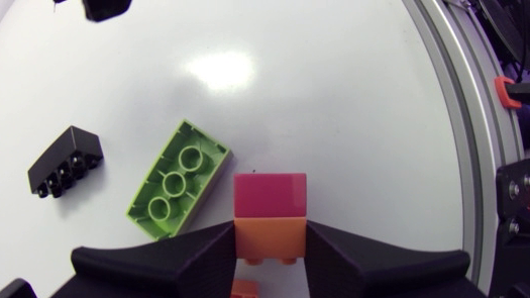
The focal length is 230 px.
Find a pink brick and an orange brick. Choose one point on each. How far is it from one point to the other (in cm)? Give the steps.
Pink brick: pixel (270, 193), depth ~ 10.8 cm
Orange brick: pixel (270, 236), depth ~ 10.2 cm
Offset across the image ~ 1.9 cm
Depth offset = 10.8 - 10.2 = 0.6 cm
Distance = sqrt(offset across the image**2 + depth offset**2) = sqrt(1.9**2 + 0.6**2) = 2.0 cm
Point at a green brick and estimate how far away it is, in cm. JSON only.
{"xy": [189, 167], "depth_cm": 11.8}
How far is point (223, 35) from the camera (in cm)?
14.6
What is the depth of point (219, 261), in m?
0.073
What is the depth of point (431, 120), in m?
0.146
